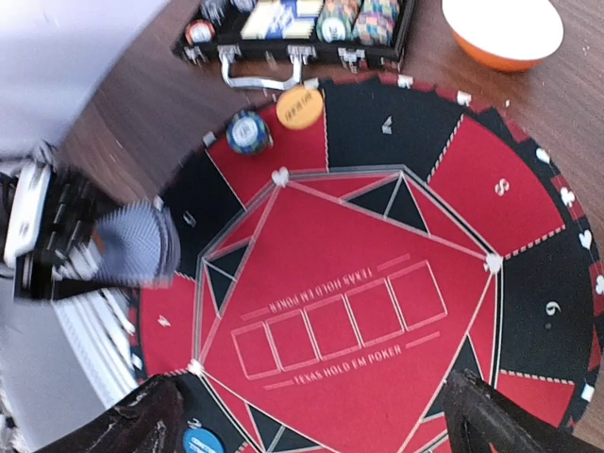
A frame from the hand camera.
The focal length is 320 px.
between pixel (159, 394) and pixel (188, 243) which is further from camera Pixel (188, 243) is farther.
need distance pixel (188, 243) to pixel (125, 109) Just about 26.2 cm.
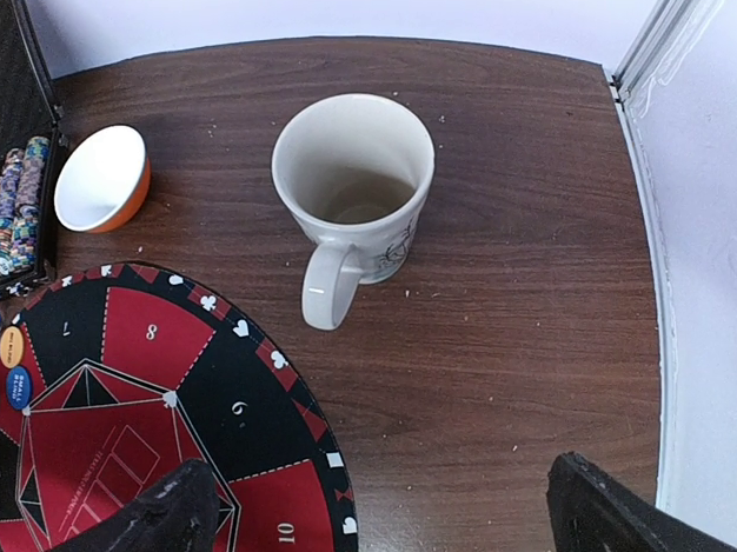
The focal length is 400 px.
need distance pixel (472, 39) to pixel (431, 26) Just about 5.4 cm.
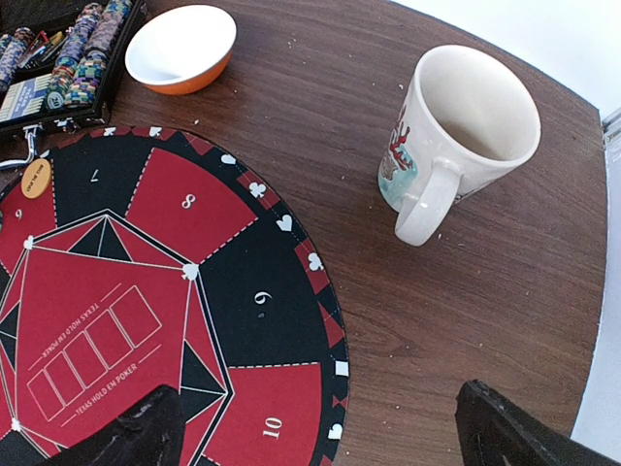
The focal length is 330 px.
need distance pixel (408, 232) to pixel (370, 257) Just about 10.1 cm.
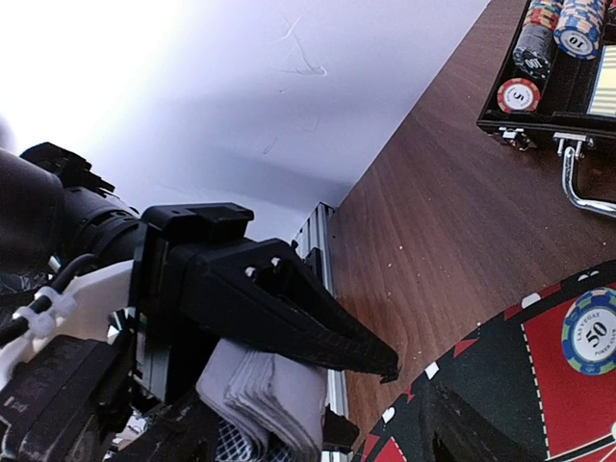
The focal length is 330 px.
need distance pixel (116, 78) to pixel (177, 150) Just about 17.8 cm.
